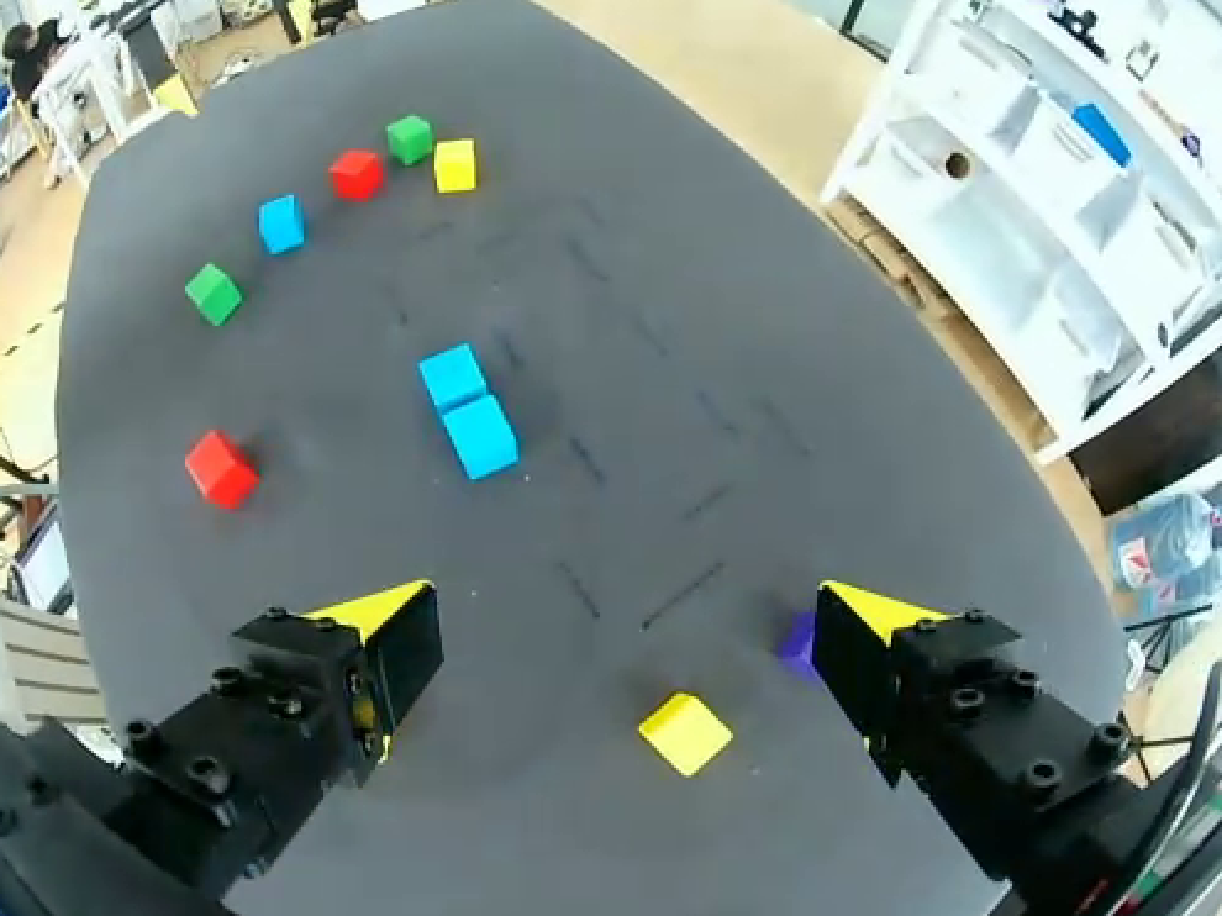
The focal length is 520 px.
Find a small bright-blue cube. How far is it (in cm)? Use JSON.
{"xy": [477, 425], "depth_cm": 25.9}
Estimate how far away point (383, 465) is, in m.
0.269
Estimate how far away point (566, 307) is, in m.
0.337
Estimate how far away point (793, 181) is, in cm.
161.3
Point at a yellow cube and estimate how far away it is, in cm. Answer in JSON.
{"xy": [687, 732], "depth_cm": 20.5}
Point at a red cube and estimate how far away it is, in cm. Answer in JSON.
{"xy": [225, 480], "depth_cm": 21.9}
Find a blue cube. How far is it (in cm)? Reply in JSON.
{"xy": [450, 374], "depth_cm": 27.1}
